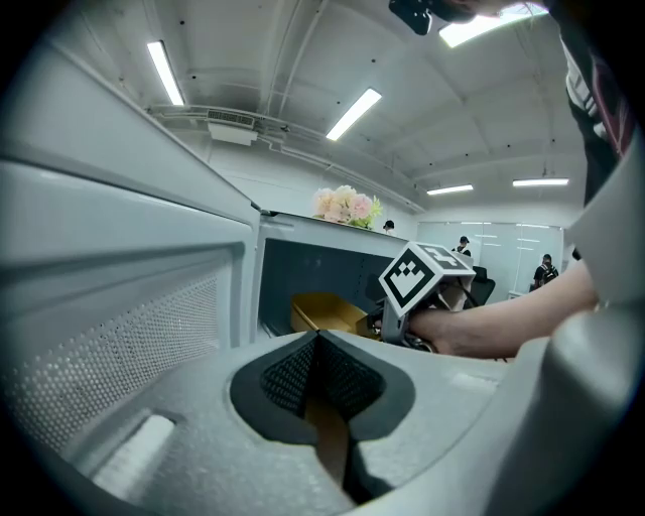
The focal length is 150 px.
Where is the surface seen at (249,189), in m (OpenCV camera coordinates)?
(-1.573, -1.455, 3.004)

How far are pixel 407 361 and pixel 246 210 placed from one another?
151 millimetres

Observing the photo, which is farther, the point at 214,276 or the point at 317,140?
the point at 317,140

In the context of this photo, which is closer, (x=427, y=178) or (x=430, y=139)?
(x=430, y=139)

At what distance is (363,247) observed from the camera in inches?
8.48

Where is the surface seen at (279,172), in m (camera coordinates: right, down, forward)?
(-0.954, -1.919, 3.178)

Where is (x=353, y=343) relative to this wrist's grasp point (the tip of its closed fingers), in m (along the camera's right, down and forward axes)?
(0.012, 0.001, -0.023)

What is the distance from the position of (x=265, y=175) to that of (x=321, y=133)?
1.511 m

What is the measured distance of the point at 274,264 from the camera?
1.405ft

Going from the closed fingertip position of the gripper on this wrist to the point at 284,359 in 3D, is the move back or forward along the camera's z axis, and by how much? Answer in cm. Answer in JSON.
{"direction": "back", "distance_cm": 4.0}

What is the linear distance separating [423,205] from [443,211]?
0.721 m

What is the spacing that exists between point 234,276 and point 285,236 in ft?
0.264

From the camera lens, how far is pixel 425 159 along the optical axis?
3.237 meters

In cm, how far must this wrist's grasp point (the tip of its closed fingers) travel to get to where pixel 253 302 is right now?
11.5

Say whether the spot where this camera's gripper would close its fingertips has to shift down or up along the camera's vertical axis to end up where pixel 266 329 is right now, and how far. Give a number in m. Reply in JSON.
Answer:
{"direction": "down", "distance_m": 0.093}

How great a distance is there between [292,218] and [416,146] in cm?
447.8

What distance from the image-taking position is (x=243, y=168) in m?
2.874

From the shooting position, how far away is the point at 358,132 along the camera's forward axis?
2.932 m

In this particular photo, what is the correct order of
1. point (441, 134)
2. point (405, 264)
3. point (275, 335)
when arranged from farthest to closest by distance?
point (441, 134) > point (275, 335) > point (405, 264)

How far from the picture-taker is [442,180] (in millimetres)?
3650

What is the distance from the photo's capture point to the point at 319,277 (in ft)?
1.553

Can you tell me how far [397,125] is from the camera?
2.447 metres

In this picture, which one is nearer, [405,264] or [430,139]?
[405,264]

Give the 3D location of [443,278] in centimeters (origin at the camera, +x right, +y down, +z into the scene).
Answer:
(12.0, 2.2, 12.5)

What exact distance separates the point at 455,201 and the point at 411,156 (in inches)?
83.97

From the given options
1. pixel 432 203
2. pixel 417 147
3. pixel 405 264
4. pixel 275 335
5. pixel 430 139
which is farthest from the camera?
pixel 432 203

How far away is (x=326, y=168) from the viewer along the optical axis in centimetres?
335.7
